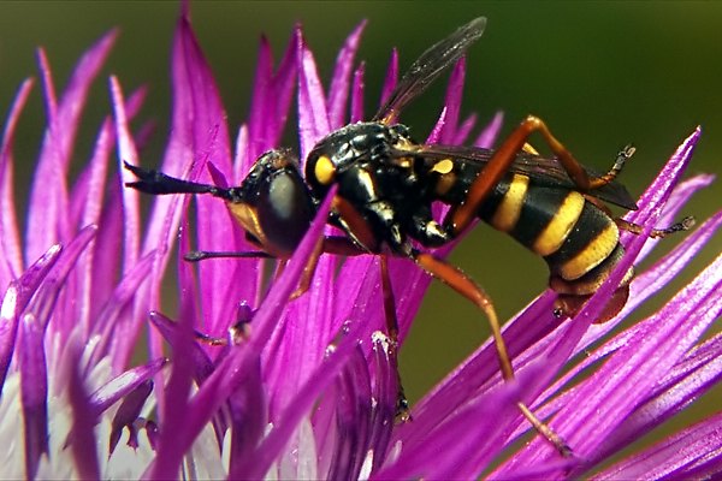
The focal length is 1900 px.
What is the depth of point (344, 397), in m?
0.049
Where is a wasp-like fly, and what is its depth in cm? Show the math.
Pixel: (431, 177)
Opposite edges: (128, 167), (686, 225)
Apparent span = √((686 − 128)² + (225 − 167)²) = 561 px
True span ≈ 1.5 cm
Depth = focal length × true span / apparent span = 1900 × 1.5 / 561 = 5.1 cm
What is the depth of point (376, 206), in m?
0.050
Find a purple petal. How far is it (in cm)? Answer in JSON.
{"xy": [205, 150], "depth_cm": 5.3}
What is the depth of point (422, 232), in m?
0.051
